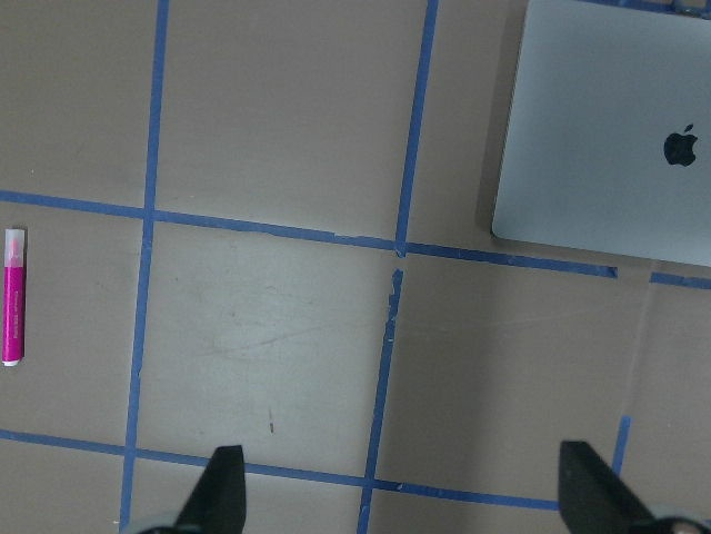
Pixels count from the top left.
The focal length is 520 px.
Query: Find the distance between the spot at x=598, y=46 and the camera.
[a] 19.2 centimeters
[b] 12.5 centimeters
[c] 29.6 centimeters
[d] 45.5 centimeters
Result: d
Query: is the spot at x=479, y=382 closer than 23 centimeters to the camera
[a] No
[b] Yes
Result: a
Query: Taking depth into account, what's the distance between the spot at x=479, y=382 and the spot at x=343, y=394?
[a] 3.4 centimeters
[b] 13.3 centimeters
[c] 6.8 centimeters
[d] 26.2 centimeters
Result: b
